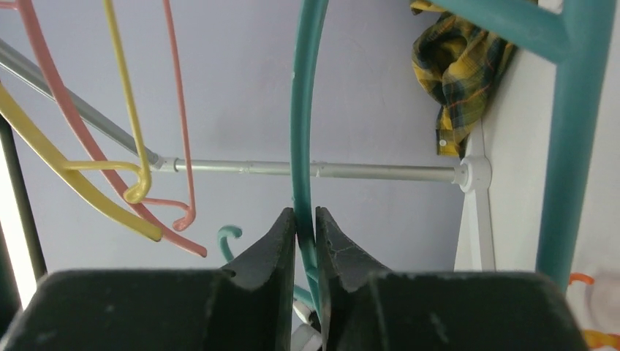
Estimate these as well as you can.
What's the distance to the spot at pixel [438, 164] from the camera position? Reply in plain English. The camera is 62.6 centimetres from the spot at pixel [438, 164].
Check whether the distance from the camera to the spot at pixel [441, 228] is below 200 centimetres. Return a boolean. True
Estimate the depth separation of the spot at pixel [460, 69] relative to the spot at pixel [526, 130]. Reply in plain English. By about 6.7 centimetres.
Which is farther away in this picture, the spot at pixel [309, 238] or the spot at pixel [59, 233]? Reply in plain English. I think the spot at pixel [59, 233].
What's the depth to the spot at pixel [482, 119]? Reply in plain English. Depth: 49.5 centimetres.
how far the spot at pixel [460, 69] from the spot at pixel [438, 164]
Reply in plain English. The distance is about 22.3 centimetres.
